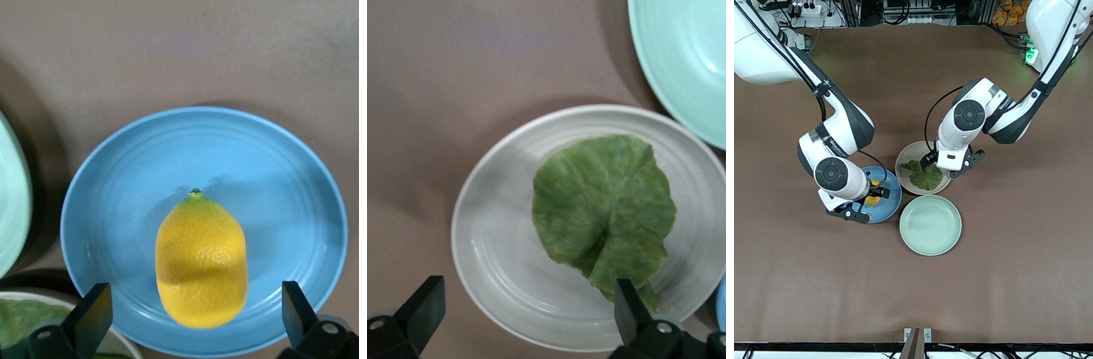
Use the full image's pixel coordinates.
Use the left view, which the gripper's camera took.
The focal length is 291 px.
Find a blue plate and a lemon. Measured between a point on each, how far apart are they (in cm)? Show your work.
Blue plate: pixel (124, 187), depth ~ 20.3 cm
Lemon: pixel (200, 259), depth ~ 16.3 cm
Gap in the image plane ~ 6.8 cm
Depth gap = 20.3 - 16.3 = 4.0 cm
Straight-line distance = sqrt(gap in the image plane**2 + depth gap**2) = sqrt(6.8**2 + 4.0**2) = 7.9 cm
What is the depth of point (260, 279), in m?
0.22
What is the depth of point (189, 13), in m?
0.18
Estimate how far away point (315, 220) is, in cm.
20.7
